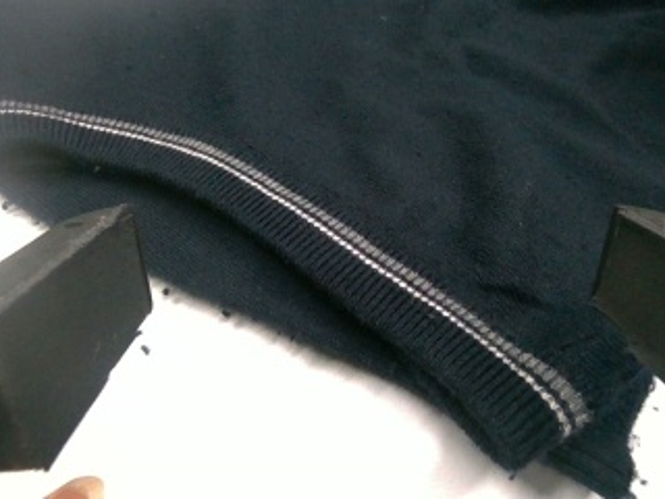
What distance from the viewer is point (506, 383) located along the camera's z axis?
0.345 feet

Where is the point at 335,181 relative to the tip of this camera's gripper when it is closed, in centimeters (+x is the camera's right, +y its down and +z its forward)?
(-0.8, -1.8, 4.7)

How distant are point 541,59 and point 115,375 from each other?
0.236 metres

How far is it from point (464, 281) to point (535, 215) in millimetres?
44

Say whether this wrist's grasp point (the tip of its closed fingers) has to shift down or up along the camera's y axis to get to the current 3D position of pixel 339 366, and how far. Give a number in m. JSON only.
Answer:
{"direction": "down", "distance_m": 0.037}

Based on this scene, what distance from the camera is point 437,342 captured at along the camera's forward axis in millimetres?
113

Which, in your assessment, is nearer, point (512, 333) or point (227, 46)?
point (512, 333)

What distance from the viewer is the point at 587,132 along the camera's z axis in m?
0.192

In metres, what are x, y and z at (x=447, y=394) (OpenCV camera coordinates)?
(0.030, 0.037, 0.114)

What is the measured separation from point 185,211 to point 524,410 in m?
0.114

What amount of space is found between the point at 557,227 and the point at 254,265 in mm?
101

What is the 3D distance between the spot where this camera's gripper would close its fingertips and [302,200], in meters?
0.042

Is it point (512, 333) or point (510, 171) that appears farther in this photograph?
point (510, 171)

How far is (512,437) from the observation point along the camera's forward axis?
0.327ft

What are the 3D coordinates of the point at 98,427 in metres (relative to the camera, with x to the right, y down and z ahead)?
(-0.057, 0.043, 0.111)

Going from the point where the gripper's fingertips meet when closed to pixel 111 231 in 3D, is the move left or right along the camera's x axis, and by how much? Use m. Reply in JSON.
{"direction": "left", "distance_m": 0.043}

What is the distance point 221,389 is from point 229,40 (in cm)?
16.0

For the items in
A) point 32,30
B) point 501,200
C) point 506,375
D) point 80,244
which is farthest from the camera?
point 32,30

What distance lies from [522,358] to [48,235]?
4.07 inches

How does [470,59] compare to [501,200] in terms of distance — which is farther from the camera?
[470,59]

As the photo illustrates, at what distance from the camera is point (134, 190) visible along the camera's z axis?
0.498 feet

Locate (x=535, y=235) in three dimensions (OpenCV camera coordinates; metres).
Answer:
(0.067, -0.004, 0.145)

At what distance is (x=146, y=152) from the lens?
0.154m

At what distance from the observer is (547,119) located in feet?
0.637

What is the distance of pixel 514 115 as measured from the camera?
193mm

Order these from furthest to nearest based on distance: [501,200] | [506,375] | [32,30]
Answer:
[32,30]
[501,200]
[506,375]

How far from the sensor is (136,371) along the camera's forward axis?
12.1 cm
